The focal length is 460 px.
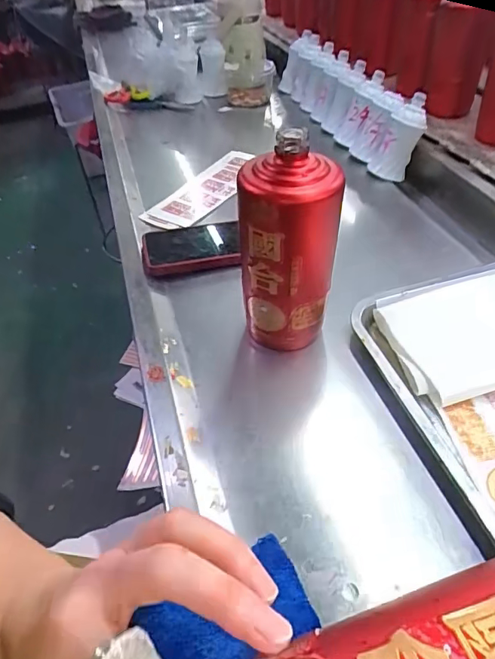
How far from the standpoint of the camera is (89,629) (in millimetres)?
183

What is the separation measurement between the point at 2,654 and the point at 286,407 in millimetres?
326

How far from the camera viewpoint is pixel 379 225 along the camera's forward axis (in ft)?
2.61

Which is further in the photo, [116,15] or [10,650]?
[116,15]

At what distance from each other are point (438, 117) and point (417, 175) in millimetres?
139

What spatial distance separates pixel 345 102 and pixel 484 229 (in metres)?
0.41

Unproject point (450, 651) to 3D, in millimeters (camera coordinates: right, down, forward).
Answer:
(74, 117, 168)

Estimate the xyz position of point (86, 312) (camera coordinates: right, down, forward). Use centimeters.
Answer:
(-54.8, -5.8, 157.4)

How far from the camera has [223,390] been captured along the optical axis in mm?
508

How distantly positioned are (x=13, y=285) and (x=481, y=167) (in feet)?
5.17

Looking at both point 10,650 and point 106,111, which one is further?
point 106,111

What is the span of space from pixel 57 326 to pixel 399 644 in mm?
1545

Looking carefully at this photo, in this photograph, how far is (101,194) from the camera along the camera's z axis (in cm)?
186.2

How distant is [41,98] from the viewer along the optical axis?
7.537 ft

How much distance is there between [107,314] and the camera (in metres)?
1.56

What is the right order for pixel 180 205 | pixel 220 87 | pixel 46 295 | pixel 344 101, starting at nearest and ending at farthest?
pixel 180 205 → pixel 344 101 → pixel 220 87 → pixel 46 295

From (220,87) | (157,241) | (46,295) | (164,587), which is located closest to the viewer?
(164,587)

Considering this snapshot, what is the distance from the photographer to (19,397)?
1400mm

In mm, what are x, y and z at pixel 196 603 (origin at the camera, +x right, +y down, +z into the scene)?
(-19, 100, 169)

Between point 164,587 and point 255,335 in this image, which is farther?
point 255,335

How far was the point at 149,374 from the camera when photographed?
0.43 meters

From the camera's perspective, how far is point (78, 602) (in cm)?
19.2

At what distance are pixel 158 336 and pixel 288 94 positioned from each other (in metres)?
0.82
